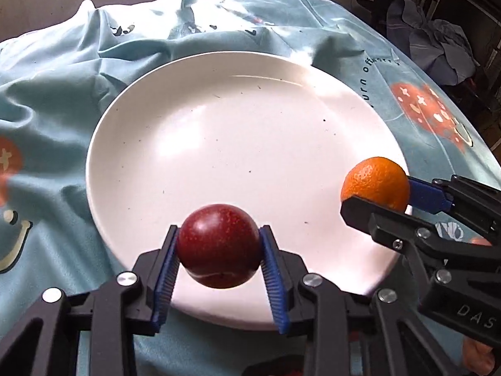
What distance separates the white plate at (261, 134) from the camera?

About 22.4 centimetres from the camera.

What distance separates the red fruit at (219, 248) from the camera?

About 10.1 centimetres from the camera.

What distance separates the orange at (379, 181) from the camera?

About 11.6 centimetres from the camera.

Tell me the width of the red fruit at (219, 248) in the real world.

About 3.6 centimetres across.

